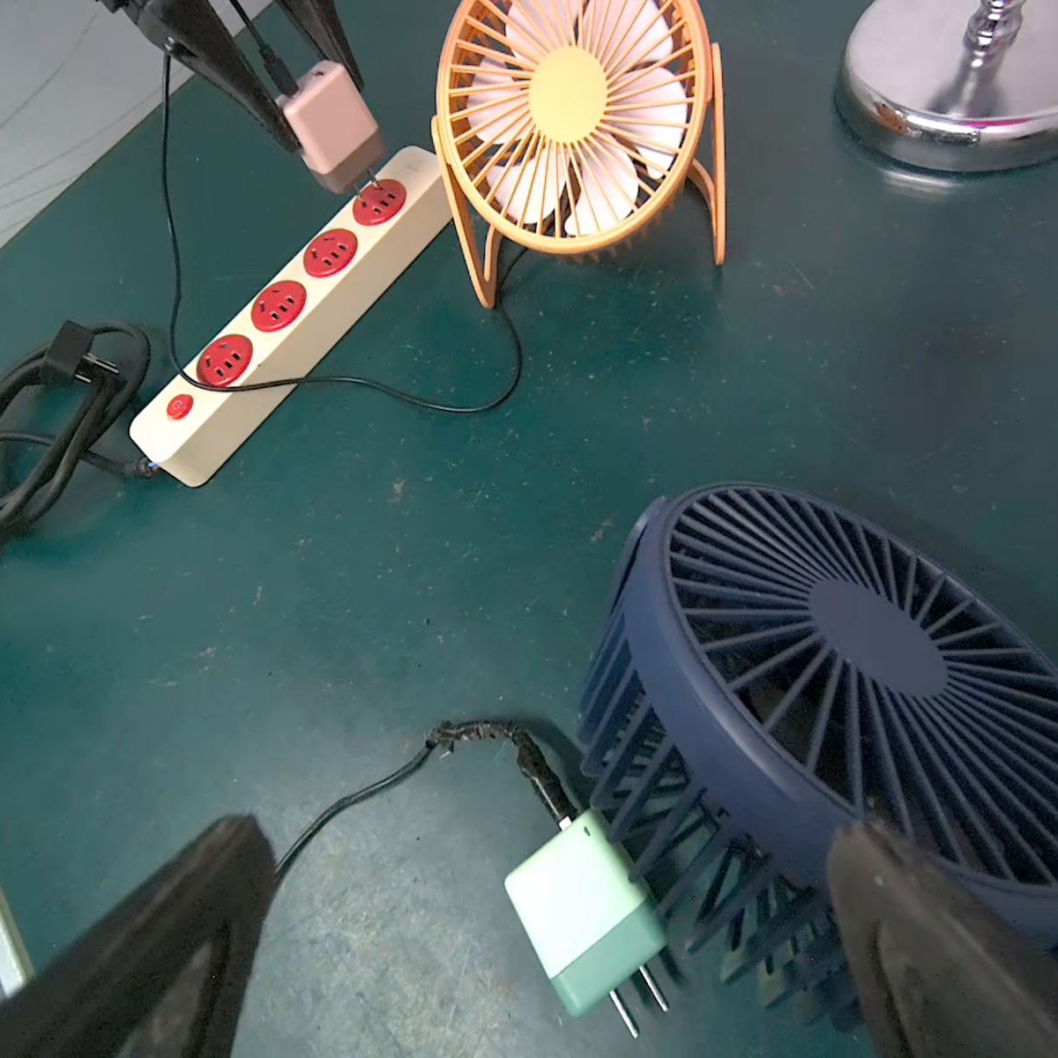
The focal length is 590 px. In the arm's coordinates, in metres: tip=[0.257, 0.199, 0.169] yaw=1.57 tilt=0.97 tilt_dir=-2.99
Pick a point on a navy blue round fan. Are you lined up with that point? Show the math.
Navy blue round fan: pixel (874, 659)
Where the gripper would land if lowered straight down: (618, 859)
Gap right in the image ≈ 0.078 m
Gap up in the image ≈ 0.046 m
Image right, in the arm's axes = (cos(yaw), sin(yaw)) = (cos(1.57), sin(1.57)) = (0.001, 1.000)
Image up, in the arm's axes = (-sin(yaw), cos(yaw)) = (-1.000, 0.001)
Move = gap right × image right + gap up × image up = 0.078 × (0.001, 1.000) + 0.046 × (-1.000, 0.001) = (-0.046, 0.078) m
Target = tip + move = (0.257, 0.199) + (-0.046, 0.078) = (0.211, 0.277) m
Distance to move = √((-0.046)² + 0.078²) = 0.091 m
Lined up (within 0.02 m)? 0.091 ≥ 0.02, so no
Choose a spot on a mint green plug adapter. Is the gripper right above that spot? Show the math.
Mint green plug adapter: pixel (585, 915)
Where the gripper would land if lowered straight down: (618, 859)
Gap right in the image ≈ -0.012 m
Gap up in the image ≈ -0.016 m
Image right, in the arm's axes = (cos(yaw), sin(yaw)) = (cos(1.57), sin(1.57)) = (0.001, 1.000)
Image up, in the arm's axes = (-sin(yaw), cos(yaw)) = (-1.000, 0.001)
Move = gap right × image right + gap up × image up = -0.012 × (0.001, 1.000) + (-0.016) × (-1.000, 0.001) = (0.016, -0.012) m
Target = tip + move = (0.257, 0.199) + (0.016, -0.012) = (0.273, 0.187) m
Distance to move = √(0.016² + (-0.012)²) = 0.02000 m
Lined up (within 0.02 m)? 0.02000 ≥ 0.02, so no
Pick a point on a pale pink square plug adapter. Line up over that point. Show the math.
Pale pink square plug adapter: pixel (330, 127)
Where the gripper would land if lowered straight down: (618, 859)
Gap right in the image ≈ -0.124 m
Gap up in the image ≈ 0.308 m
Image right, in the arm's axes = (cos(yaw), sin(yaw)) = (cos(1.57), sin(1.57)) = (0.001, 1.000)
Image up, in the arm's axes = (-sin(yaw), cos(yaw)) = (-1.000, 0.001)
Move = gap right × image right + gap up × image up = -0.124 × (0.001, 1.000) + 0.308 × (-1.000, 0.001) = (-0.308, -0.124) m
Target = tip + move = (0.257, 0.199) + (-0.308, -0.124) = (-0.051, 0.075) m
Distance to move = √((-0.308)² + (-0.124)²) = 0.332 m
Lined up before moving (within 0.02 m)? 0.332 ≥ 0.02, so no
